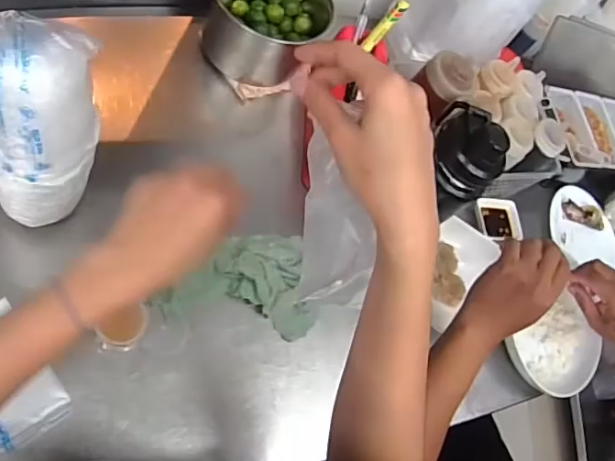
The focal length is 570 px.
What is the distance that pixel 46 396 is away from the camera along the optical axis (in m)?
0.490

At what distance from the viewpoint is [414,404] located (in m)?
0.373

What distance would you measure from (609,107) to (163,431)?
946mm

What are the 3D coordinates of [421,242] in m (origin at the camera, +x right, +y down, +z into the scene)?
(0.066, 0.007, 0.320)

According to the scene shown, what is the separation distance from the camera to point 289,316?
61.4 centimetres

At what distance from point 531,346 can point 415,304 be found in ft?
1.644

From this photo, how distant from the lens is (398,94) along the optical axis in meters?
0.309

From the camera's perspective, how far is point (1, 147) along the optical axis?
1.252 ft

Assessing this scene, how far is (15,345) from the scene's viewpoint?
12.05 inches

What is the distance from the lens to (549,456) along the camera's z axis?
67.55 inches

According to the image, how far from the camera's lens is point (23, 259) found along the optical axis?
554mm

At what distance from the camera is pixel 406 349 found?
35.0 centimetres

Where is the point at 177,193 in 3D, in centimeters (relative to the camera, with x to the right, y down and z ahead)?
(-9.0, -2.6, 38.4)

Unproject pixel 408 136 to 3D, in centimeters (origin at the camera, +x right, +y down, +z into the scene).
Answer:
(5.8, -5.1, 31.1)
